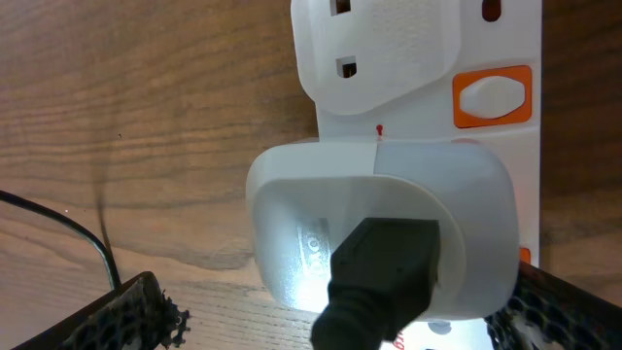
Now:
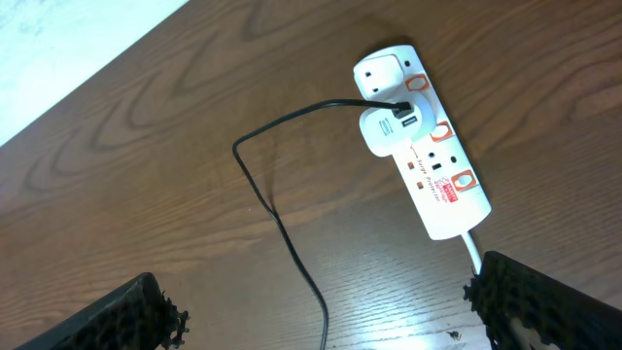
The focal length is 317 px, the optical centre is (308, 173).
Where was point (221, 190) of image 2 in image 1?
[24, 154]
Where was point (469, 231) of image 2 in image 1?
out of view
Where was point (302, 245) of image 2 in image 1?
hidden
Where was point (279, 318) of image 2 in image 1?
out of view
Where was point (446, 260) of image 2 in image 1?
out of view
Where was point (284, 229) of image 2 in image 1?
[115, 271]
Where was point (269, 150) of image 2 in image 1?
[105, 114]
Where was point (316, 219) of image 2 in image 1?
[168, 282]
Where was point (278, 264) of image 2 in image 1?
hidden
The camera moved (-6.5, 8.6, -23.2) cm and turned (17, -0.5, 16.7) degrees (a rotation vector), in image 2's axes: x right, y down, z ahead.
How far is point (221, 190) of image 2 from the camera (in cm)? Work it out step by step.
Same point in image 1: (24, 154)
Lens distortion: small
Without the rotation = (24, 154) rotated by (-17, 0.5, -16.7) degrees = (31, 337)
Disparity in x = 31 - 221 = -190 px
Pixels from centre = 31 - 308 = -277 px
Depth = (focal length * move right - pixels from centre * move ahead) / disparity = (317 * (-6.5) - (-277) * (-23.2)) / (-190) = (-2060.5 - 6426.4) / (-190) = -8486.9 / (-190) = 44.7 cm
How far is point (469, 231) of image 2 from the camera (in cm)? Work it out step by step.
Same point in image 1: out of view, so can't triangulate
Depth ~ 33.7 cm
